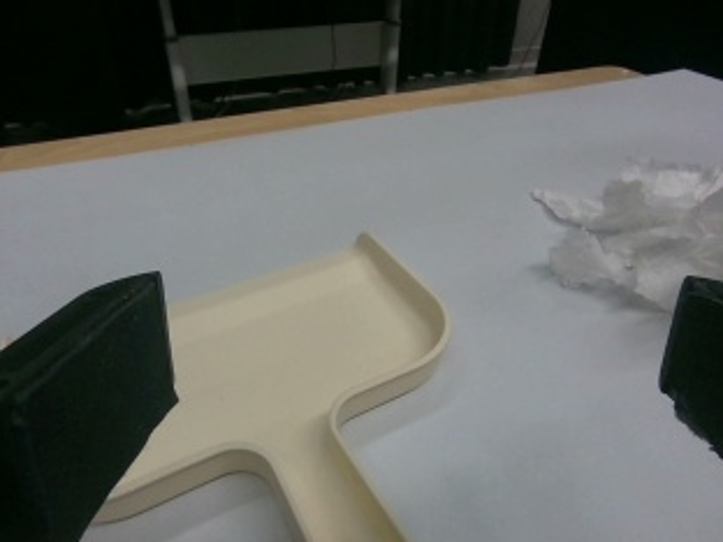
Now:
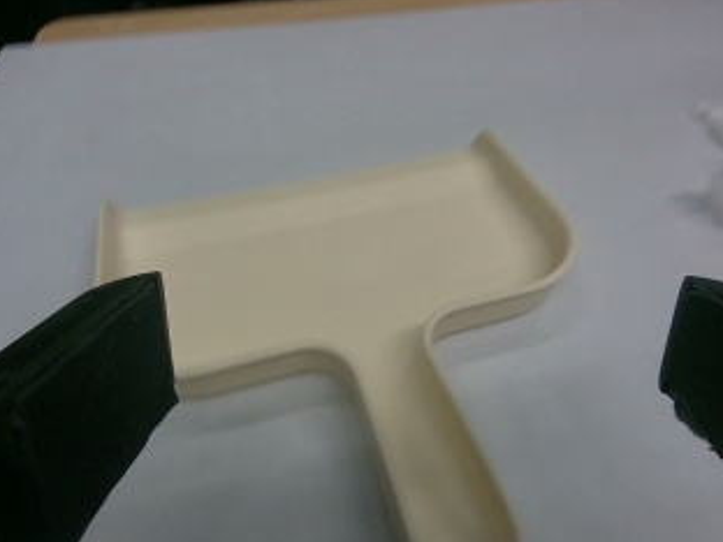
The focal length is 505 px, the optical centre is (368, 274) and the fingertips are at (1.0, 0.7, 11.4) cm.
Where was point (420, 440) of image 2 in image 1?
[341, 521]
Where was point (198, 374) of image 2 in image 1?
[121, 493]
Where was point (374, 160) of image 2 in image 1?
[268, 268]
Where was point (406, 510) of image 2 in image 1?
out of view
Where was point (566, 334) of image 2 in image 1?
[454, 401]
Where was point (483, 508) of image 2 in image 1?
out of view
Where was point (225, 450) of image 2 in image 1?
out of view
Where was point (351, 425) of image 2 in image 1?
[274, 518]
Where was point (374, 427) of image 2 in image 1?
[296, 516]
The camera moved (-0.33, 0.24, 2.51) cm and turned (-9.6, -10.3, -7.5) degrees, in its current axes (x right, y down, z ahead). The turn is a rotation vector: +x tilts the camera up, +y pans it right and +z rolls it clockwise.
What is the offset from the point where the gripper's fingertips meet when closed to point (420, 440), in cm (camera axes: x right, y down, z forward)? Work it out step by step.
Same point in image 1: (341, 521)
Lens distortion: small
With the camera's turn undone = (341, 521) rotated by (9.6, 10.3, 7.5) degrees = (406, 424)
Shift in y = 424 - 440 = -16 px
Pixels from centre = 424 - 274 = 150 px
Depth = (focal length * move down - pixels from centre * move ahead) / shift = (505 * 0.24 - 150 * 2.51) / (-16) = (121.2 - 376.5) / (-16) = -255.3 / (-16) = 16.0 cm
Right of the camera = (x - centre x) * depth / focal length = (420 - 368) * 16.0 / 505 = 1.6 cm
Down from the camera = (y - centre y) * depth / focal length = (440 - 274) * 16.0 / 505 = 5.3 cm
From the fingertips = (right, down, depth) - fingertips = (1.6, 5.3, 16.0) - (1.0, 0.7, 11.4) = (0.6, 4.6, 4.6) cm
Between the fingers? no
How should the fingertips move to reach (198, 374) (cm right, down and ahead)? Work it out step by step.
Same point in image 1: (121, 493)
Lens distortion: small, but there's too little parallax to triangulate reliably
Depth by eye ~ 15.8 cm
Right of the camera = (x - centre x) * depth / focal length = (198 - 368) * 15.8 / 505 = -5.3 cm
Down from the camera = (y - centre y) * depth / focal length = (374 - 274) * 15.8 / 505 = 3.1 cm
From the fingertips = (right, down, depth) - fingertips = (-5.3, 3.1, 15.8) - (1.0, 0.7, 11.4) = (-6.3, 2.4, 4.4) cm
Between the fingers? no
